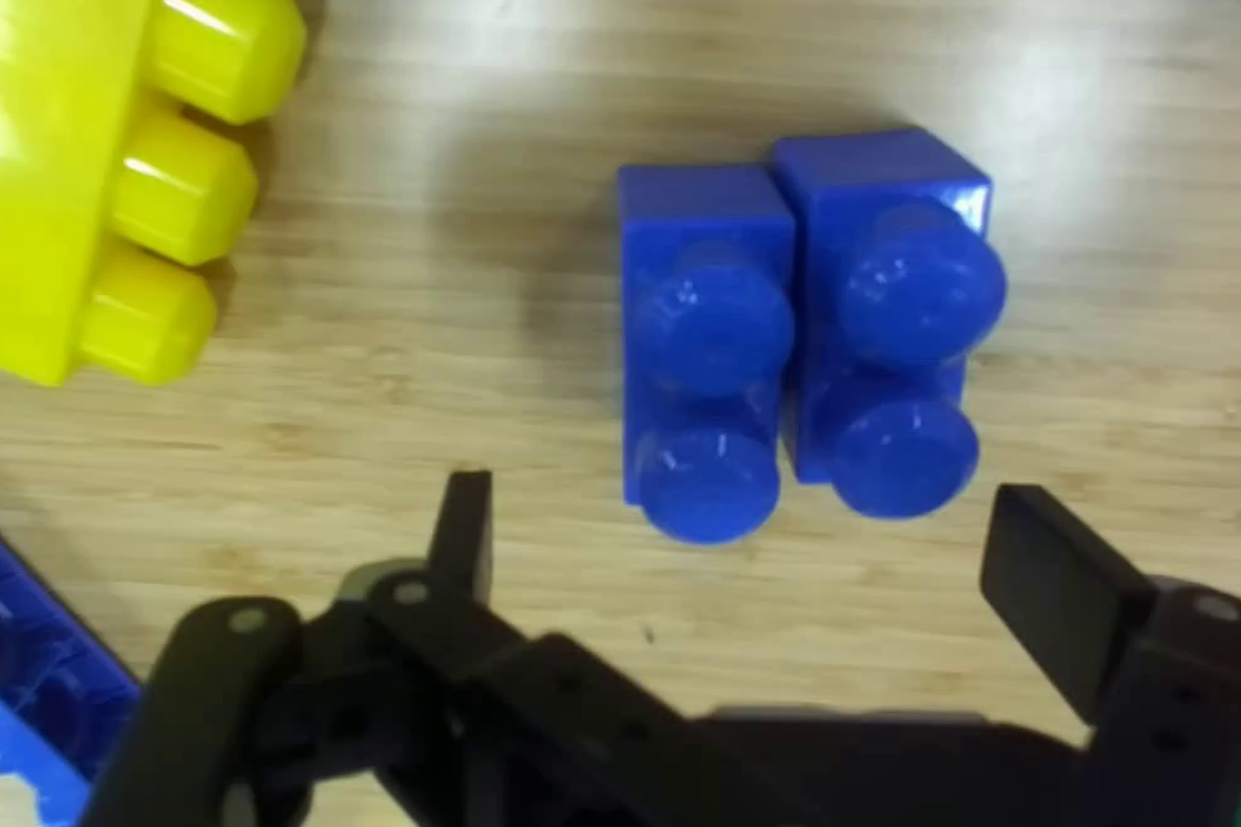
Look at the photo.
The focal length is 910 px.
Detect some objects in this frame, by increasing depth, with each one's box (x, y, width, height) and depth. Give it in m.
- blue toy block: [773, 130, 234, 388], 0.144 m
- blue toy block: [618, 166, 178, 378], 0.158 m

